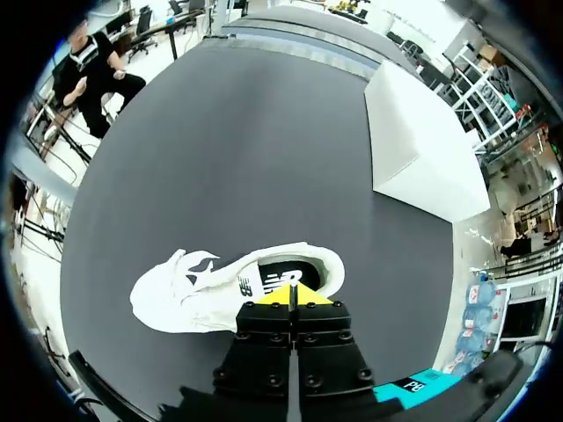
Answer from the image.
Question: The point at (264,94) — depth?
Answer: 36.6 cm.

Question: The point at (407,272) — depth?
Answer: 31.2 cm.

Question: The point at (271,112) — depth?
Answer: 35.0 cm.

Question: The point at (345,89) — depth?
Answer: 44.0 cm.

Question: The point at (387,81) — depth?
Answer: 31.1 cm.

Question: The point at (420,280) — depth?
Answer: 31.4 cm.

